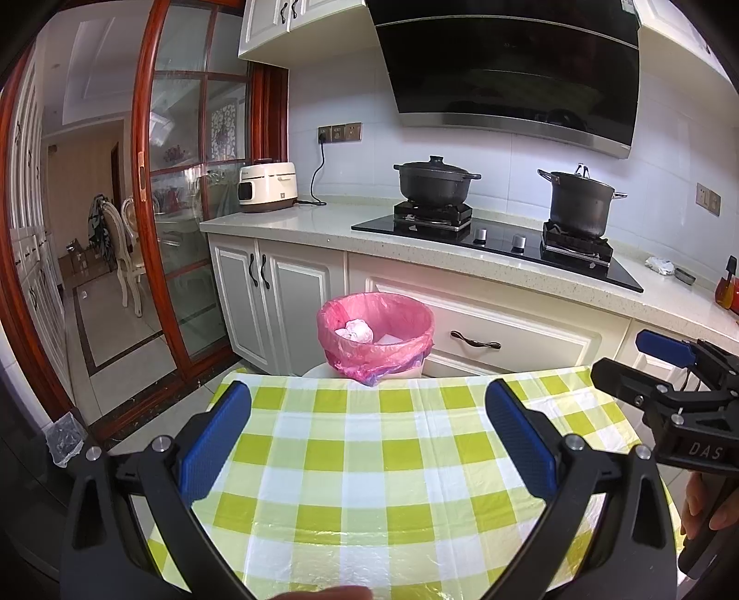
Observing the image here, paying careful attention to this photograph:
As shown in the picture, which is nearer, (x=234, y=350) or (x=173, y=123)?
(x=173, y=123)

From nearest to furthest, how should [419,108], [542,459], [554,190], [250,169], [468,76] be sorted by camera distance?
1. [542,459]
2. [554,190]
3. [468,76]
4. [419,108]
5. [250,169]

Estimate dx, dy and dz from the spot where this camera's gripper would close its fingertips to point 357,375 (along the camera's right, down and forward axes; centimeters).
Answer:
(-1.9, 10.0, 39.2)

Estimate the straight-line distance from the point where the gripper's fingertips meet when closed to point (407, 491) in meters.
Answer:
0.291

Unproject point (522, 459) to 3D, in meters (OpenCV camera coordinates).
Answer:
(0.054, 0.054, 0.078)

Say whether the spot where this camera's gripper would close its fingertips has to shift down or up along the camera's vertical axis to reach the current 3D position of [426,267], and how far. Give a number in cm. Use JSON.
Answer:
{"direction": "up", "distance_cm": 12.1}

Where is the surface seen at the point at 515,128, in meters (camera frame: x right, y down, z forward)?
(0.527, -0.628, 0.777)

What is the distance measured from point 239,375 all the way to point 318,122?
1.299m

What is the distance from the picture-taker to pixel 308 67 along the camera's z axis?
3.675 feet

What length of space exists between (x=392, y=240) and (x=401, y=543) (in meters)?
0.609

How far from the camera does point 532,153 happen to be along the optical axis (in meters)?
0.845

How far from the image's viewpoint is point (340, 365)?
55.1cm

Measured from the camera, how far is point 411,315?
2.225 ft

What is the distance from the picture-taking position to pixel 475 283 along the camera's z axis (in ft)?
1.977

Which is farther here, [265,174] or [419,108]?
[265,174]

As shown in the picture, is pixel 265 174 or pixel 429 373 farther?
pixel 265 174

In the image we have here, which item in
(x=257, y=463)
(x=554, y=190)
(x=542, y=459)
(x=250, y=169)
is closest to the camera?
(x=542, y=459)

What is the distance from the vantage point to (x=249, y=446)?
37.5 cm

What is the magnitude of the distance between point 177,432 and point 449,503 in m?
1.262

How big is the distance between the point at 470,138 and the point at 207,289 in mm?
1466

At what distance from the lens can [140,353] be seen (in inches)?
57.39

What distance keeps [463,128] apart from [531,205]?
1.342 feet

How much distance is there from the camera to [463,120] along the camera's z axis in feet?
2.790

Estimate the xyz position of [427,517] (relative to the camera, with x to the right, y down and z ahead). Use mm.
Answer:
(75, 270, 281)

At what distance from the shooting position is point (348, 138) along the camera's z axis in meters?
1.202

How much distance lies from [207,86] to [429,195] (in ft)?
4.150

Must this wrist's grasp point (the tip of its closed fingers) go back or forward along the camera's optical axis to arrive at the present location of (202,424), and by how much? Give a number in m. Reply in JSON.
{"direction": "back", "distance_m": 0.050}
